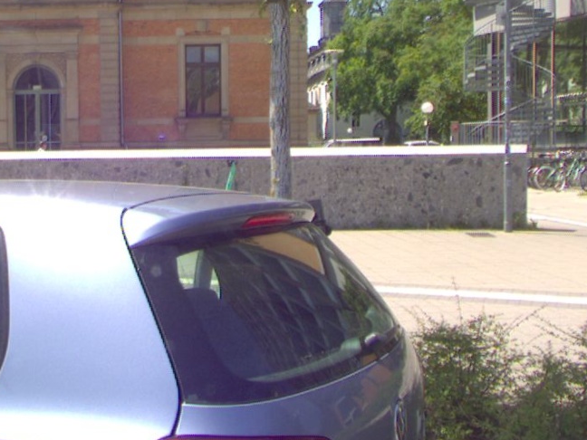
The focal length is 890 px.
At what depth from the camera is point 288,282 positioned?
2.80 m

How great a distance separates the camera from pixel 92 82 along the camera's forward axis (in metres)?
31.6

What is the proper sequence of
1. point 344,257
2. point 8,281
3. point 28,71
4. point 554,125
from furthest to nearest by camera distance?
1. point 28,71
2. point 554,125
3. point 8,281
4. point 344,257

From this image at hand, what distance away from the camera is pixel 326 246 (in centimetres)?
271

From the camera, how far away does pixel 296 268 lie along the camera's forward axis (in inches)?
113

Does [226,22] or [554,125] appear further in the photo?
[226,22]

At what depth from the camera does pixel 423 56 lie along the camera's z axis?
6875 centimetres

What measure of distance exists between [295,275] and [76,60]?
1182 inches

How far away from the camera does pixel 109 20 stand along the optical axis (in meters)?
31.4

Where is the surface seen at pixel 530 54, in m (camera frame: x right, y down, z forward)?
(9.04, -6.35, 37.95)

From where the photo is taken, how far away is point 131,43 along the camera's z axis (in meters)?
32.4

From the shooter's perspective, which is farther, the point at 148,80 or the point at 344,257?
the point at 148,80

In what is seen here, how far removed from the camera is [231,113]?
3327cm

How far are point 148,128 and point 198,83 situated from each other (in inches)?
236

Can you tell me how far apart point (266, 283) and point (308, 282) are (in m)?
0.13

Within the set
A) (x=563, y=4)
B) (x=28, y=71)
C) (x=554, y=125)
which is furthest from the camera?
(x=28, y=71)

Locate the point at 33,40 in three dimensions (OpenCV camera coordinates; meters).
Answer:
(-9.40, -6.28, 30.97)

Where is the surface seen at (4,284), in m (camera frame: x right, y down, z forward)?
(-1.03, 0.23, 3.07)

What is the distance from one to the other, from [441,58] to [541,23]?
34171 millimetres

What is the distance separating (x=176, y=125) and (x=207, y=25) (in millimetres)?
3748

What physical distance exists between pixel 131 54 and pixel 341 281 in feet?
102

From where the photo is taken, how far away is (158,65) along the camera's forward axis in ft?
107
